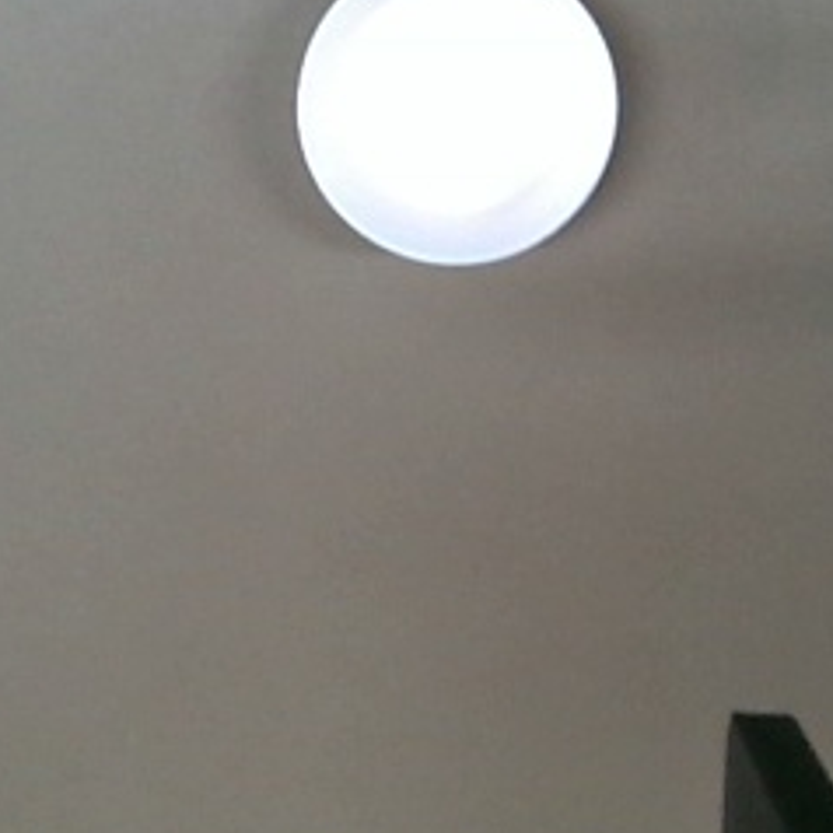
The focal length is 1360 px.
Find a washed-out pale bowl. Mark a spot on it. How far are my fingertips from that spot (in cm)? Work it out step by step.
Where the fingertips would meet: pixel (328, 790), depth: about 16.4 cm
Washed-out pale bowl: pixel (463, 106), depth: about 54.8 cm
Ahead = object depth - fingertip depth = 54.8 - 16.4 = 38.4 cm
Right of the fingertips: about 3.1 cm
Down from the fingertips: about -13.1 cm
Distance = sqrt(ahead^2 + right^2 + down^2) = sqrt(38.4^2 + 3.1^2 + (-13.1)^2) = 40.7 cm
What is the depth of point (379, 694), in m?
0.61
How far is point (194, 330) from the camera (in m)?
0.57
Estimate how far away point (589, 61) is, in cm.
51.7
